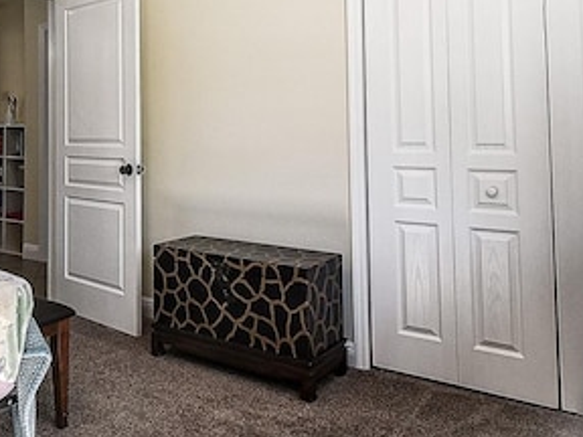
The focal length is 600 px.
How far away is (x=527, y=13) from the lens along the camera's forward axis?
105 inches

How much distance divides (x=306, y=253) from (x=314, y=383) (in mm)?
584

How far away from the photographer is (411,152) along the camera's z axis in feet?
9.75

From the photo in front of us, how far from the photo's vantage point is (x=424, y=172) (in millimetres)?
2967

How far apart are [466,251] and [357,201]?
1.68 feet

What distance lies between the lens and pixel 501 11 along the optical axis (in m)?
2.72

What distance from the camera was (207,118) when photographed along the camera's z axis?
341cm

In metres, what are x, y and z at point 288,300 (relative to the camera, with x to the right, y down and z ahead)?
(-0.03, 0.35, 2.77)

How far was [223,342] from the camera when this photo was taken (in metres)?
2.93

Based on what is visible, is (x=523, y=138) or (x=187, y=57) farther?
(x=187, y=57)

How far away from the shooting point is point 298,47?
3099 mm

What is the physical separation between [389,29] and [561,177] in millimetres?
958

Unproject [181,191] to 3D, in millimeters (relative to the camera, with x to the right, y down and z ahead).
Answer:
(-665, -164, 3563)

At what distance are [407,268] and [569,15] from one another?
1272 mm

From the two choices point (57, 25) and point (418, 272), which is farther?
point (57, 25)

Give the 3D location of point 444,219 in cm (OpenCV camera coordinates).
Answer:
(66, -1, 295)

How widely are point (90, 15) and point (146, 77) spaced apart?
0.52m

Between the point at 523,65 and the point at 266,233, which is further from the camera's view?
the point at 266,233

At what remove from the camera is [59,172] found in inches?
147

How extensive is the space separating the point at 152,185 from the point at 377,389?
1.70m

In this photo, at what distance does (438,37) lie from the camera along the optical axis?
284 cm
